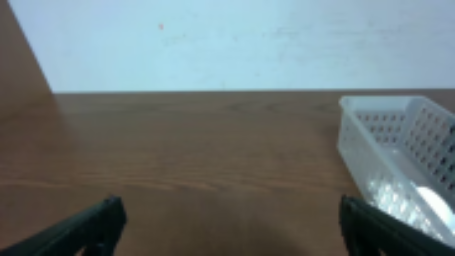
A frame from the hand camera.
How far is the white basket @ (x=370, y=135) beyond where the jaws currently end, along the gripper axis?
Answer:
17.5 cm
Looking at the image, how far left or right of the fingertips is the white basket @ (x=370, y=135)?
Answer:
16.9 cm to the right
